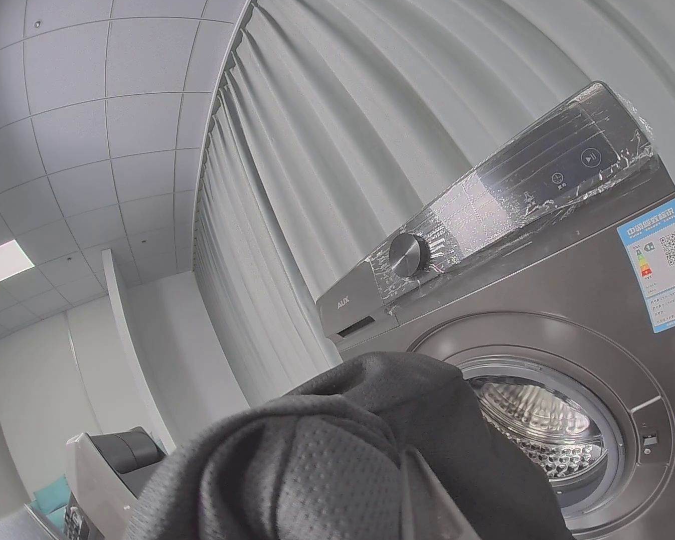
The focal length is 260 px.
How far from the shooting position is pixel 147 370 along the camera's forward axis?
323.5 cm

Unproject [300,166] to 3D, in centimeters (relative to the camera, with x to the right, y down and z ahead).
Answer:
(-18.9, -50.4, 126.0)

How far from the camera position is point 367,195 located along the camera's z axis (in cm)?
99.5

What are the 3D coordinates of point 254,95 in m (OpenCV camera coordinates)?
(-0.542, -1.091, 1.487)

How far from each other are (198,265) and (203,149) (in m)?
1.99

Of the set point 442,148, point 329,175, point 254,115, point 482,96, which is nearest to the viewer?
point 482,96

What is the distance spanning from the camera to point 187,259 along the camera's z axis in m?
4.06

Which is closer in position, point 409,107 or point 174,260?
point 409,107

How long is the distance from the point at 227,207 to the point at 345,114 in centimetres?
148.4

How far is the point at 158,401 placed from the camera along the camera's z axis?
10.115ft

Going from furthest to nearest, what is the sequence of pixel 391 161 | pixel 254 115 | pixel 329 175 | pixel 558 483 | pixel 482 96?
pixel 254 115, pixel 329 175, pixel 391 161, pixel 482 96, pixel 558 483

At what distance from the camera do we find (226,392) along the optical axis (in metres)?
3.52

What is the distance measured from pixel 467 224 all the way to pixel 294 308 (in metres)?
1.36

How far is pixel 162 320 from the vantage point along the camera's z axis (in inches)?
145.17

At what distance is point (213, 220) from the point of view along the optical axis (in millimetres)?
2632

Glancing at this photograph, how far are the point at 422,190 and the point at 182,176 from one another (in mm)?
2738

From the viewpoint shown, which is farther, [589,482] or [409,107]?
[409,107]

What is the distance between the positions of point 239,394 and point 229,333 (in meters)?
1.14

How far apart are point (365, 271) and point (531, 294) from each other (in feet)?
0.84

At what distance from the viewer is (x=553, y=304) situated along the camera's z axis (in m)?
0.21

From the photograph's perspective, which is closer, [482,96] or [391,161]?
[482,96]

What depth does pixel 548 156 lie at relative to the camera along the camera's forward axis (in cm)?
19.1

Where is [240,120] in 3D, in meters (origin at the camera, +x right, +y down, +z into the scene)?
(-0.678, -1.024, 1.659)
